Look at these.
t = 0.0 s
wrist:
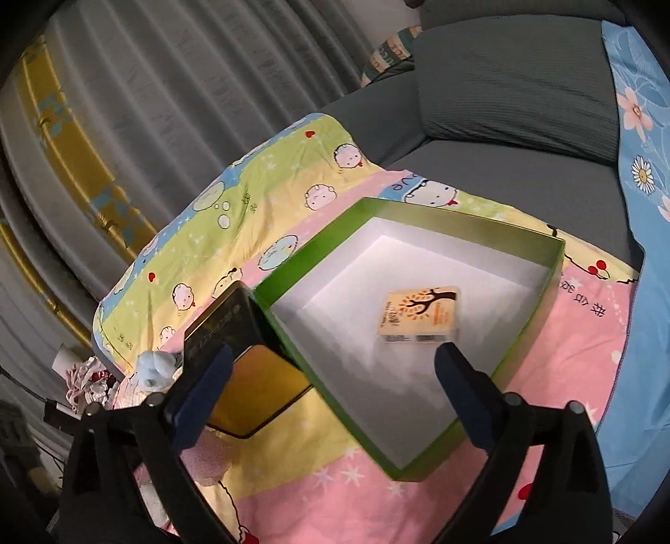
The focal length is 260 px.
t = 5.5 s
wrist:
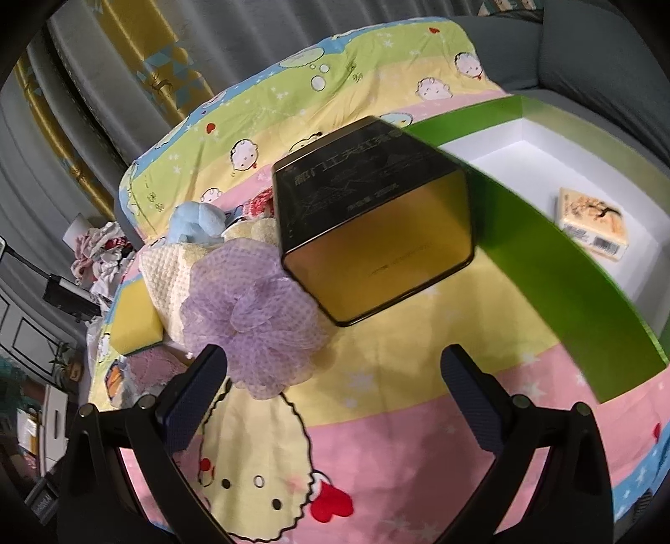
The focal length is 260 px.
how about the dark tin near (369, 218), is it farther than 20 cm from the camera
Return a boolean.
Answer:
false
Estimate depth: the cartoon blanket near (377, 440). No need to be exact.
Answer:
13 cm
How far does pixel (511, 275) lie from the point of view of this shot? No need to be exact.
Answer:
15 cm
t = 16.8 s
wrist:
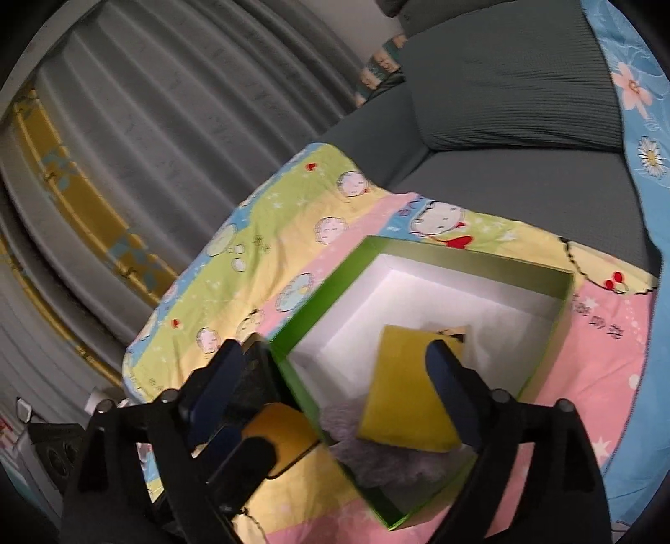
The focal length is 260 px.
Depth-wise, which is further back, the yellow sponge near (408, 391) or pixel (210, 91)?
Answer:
pixel (210, 91)
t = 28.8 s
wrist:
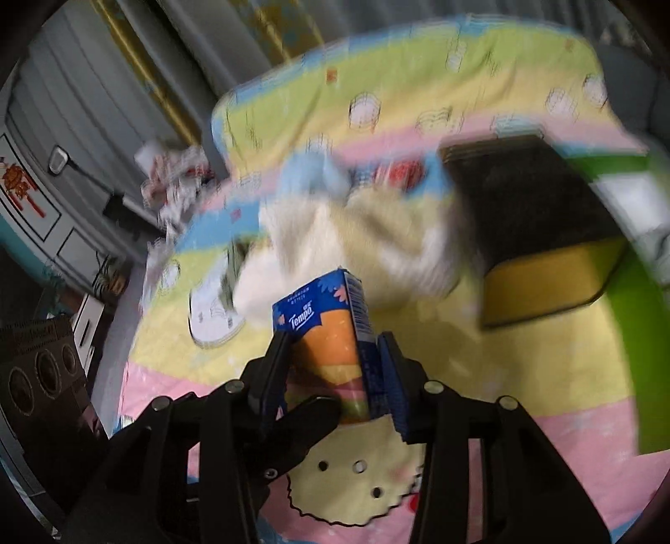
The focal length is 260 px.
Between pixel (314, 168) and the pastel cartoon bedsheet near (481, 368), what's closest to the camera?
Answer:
the pastel cartoon bedsheet near (481, 368)
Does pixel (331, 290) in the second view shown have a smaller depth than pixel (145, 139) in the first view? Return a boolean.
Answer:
true
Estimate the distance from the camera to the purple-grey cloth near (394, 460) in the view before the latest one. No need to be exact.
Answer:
12 cm
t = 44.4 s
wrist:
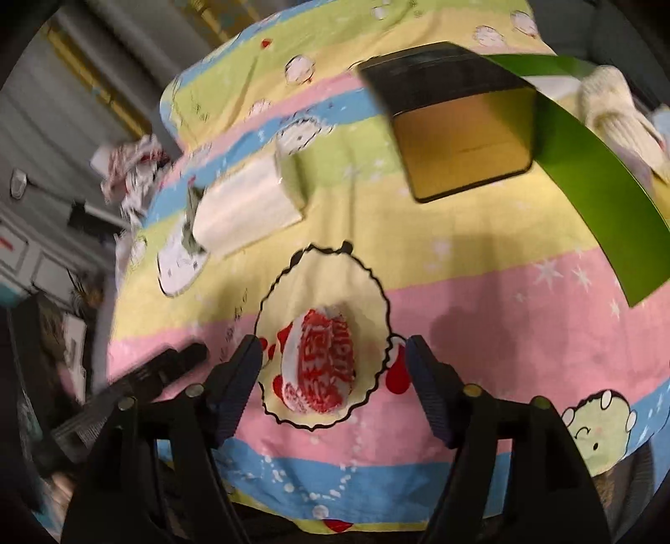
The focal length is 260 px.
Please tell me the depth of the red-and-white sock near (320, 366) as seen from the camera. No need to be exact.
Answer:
13 cm
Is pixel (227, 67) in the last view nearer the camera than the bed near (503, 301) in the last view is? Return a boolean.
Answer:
false
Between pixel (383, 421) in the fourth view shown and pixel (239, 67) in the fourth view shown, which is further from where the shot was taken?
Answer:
pixel (239, 67) in the fourth view shown
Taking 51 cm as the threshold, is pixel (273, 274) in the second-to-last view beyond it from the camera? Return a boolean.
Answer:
false
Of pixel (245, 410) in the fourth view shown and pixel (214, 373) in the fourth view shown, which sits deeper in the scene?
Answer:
pixel (214, 373) in the fourth view shown
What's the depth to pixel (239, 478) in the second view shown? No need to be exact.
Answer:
14 cm
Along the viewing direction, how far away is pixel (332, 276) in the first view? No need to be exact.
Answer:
35 cm
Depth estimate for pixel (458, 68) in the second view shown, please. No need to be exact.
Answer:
37 cm
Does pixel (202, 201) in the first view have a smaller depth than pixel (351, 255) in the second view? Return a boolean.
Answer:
false
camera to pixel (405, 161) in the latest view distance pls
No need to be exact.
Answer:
16 cm
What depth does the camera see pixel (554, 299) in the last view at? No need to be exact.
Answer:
12 cm
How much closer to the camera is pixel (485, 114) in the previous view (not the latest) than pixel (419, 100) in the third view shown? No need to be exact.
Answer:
19 cm
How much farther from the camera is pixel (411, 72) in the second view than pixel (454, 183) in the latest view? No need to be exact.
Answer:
21 cm
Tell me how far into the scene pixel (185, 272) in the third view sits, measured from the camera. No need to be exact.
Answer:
67 cm
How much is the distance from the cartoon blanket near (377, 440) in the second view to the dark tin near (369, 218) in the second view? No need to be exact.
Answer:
13 cm
